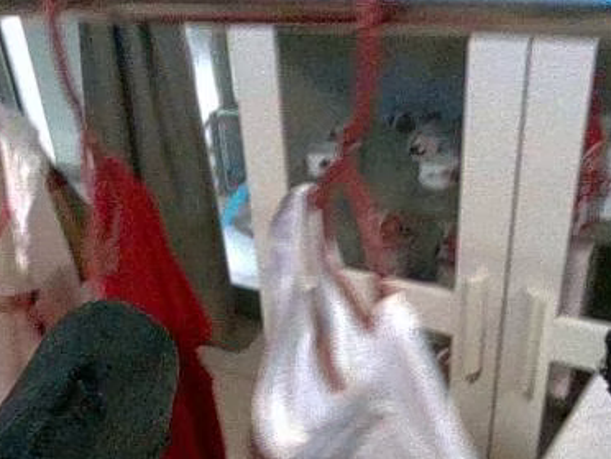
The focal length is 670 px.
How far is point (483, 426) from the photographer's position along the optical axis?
0.864m

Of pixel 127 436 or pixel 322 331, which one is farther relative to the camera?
pixel 322 331

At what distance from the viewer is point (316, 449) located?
25.1 centimetres

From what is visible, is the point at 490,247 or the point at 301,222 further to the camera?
the point at 490,247

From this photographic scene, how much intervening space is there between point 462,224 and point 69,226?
1.443ft

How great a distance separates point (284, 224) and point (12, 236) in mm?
228

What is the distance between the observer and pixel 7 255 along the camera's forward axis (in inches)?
17.23

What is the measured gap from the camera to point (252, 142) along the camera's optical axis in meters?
0.880

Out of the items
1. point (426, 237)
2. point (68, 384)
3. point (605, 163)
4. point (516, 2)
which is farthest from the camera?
point (426, 237)

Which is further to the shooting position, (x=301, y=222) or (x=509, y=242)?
(x=509, y=242)

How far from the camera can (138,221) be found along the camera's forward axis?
426mm

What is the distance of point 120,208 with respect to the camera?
1.337 ft

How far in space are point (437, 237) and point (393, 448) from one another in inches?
26.72

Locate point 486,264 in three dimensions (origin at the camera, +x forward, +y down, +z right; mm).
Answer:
(773, 41, 214)

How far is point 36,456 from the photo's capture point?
0.065m

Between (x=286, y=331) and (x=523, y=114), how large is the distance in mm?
470

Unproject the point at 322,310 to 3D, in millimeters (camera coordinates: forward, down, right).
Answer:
(312, 38, 8)

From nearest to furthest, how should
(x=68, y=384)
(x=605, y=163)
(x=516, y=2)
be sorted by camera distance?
(x=68, y=384)
(x=516, y=2)
(x=605, y=163)

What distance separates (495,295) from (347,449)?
0.580 meters

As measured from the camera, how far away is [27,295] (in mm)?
444

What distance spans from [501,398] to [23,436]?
2.744 feet

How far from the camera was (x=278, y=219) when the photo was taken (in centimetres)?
32.1

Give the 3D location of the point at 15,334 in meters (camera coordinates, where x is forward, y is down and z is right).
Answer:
(0.414, 0.065, -0.178)
